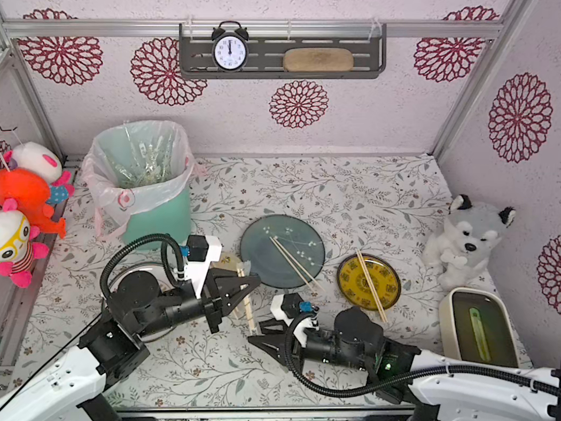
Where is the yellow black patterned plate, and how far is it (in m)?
(352, 283), 0.963 m
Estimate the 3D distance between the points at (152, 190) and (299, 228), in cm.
42.6
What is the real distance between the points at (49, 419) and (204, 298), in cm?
24.5
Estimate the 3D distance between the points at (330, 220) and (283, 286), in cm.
25.3
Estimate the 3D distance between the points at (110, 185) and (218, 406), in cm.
49.7
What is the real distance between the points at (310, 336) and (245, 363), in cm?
24.0
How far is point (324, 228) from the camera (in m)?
1.074
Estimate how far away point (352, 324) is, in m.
0.605
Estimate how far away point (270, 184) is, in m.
1.176
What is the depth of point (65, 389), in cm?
50.4
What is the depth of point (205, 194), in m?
1.147
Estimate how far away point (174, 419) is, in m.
0.787
